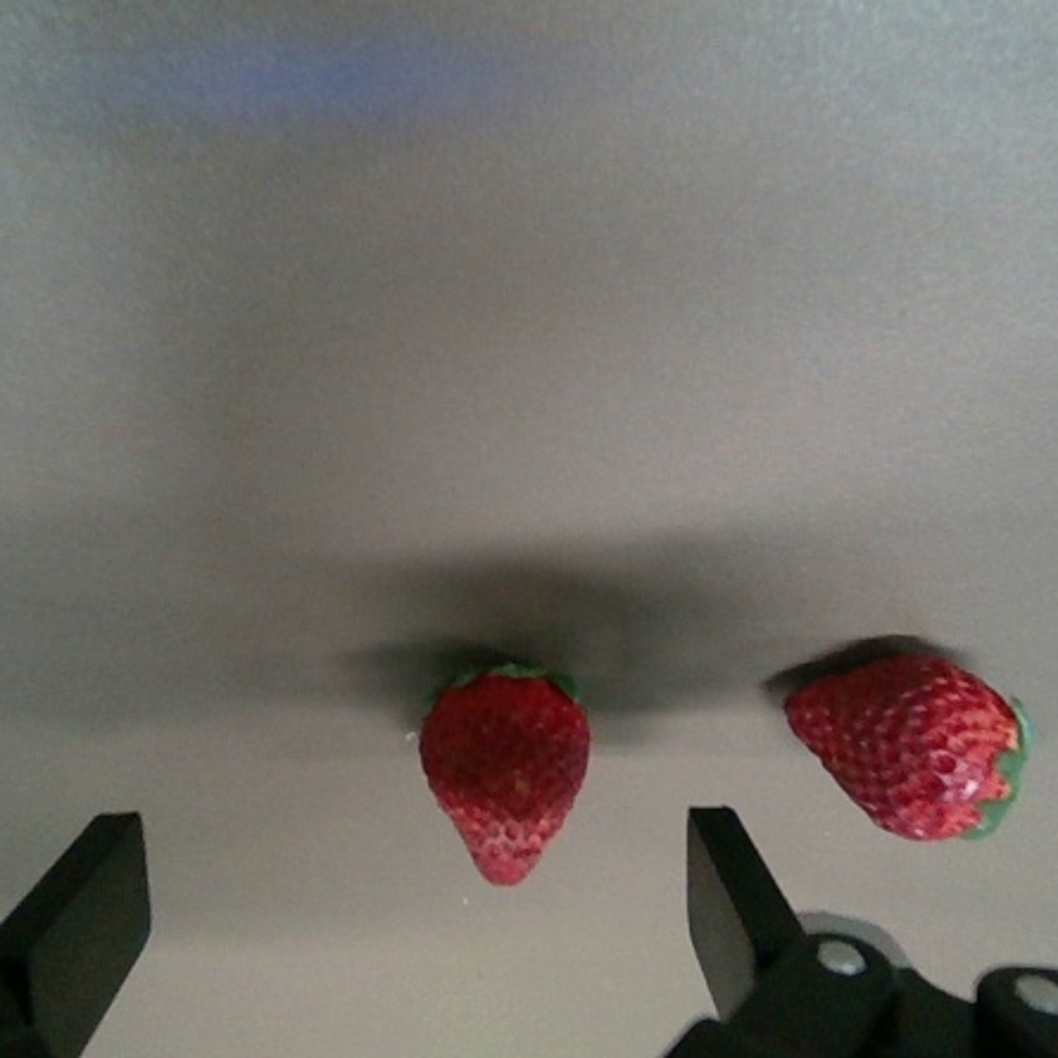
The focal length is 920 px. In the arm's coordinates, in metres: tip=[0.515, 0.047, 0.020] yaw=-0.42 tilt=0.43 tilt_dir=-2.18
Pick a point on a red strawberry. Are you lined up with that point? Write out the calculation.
Red strawberry: pixel (507, 731)
Where the gripper would land: (435, 721)
Offset right in the picture: about 0.015 m
Offset up in the picture: about 0.018 m
Picture right, in the arm's axes = (cos(yaw), sin(yaw)) = (cos(-0.42), sin(-0.42)) = (0.913, -0.408)
Picture up, in the arm's axes = (-sin(yaw), cos(yaw)) = (0.408, 0.913)
Move = offset right * picture right + offset up * picture up = 0.015 * (0.913, -0.408) + 0.018 * (0.408, 0.913) = (0.021, 0.010) m
Goal = tip + move = (0.515, 0.047) + (0.021, 0.010) = (0.536, 0.057) m
Length of the move = sqrt(0.021^2 + 0.010^2) = 0.023 m
Lined up (within 0.02 m)? 0.023 >= 0.02, so no
